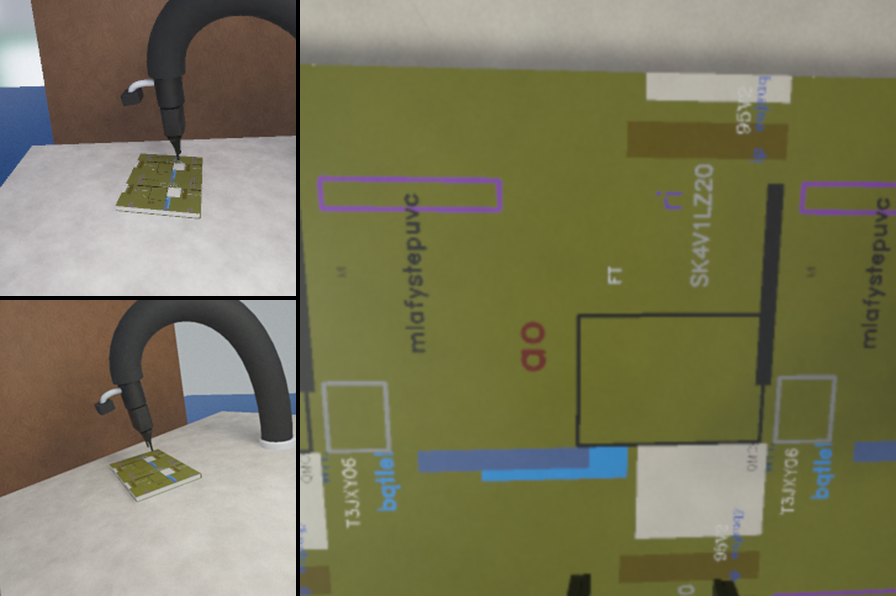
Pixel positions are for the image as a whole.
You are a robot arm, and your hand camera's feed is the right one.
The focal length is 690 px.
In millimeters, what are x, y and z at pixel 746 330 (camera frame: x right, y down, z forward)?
(38, 8, 179)

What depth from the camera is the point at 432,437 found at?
0.596ft

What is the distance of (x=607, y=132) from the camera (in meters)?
0.164

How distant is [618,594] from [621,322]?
7.9 centimetres

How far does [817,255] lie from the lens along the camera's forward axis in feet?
0.572

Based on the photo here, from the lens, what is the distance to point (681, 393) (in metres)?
0.182

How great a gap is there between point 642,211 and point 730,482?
7.8 centimetres

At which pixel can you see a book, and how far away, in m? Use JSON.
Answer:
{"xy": [491, 366], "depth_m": 0.178}

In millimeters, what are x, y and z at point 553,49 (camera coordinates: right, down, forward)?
(-11, -62, 171)

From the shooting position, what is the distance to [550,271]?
17.2cm

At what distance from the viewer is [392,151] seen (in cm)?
16.3

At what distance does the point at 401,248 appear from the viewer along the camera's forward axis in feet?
0.555

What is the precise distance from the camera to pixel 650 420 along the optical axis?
0.184 meters
